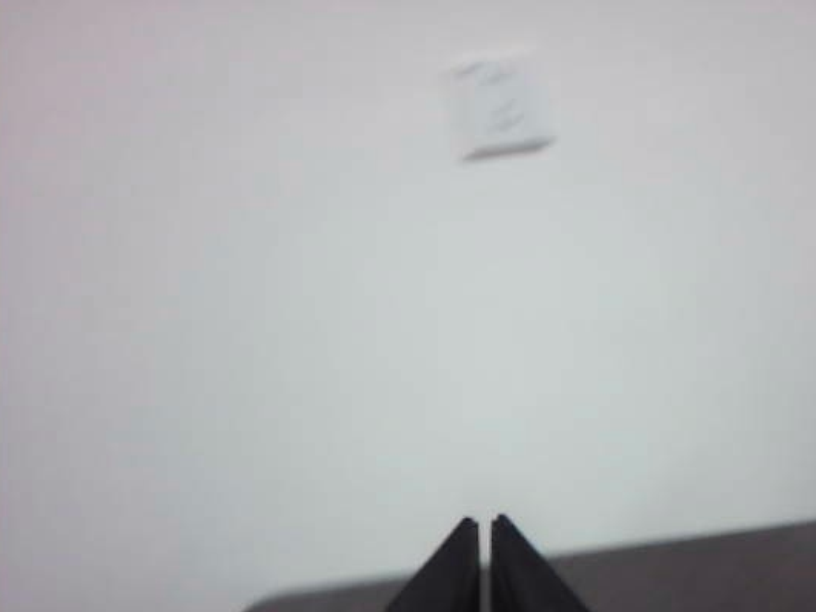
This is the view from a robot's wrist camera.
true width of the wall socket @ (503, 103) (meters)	0.102
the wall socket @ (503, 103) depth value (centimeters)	72.1
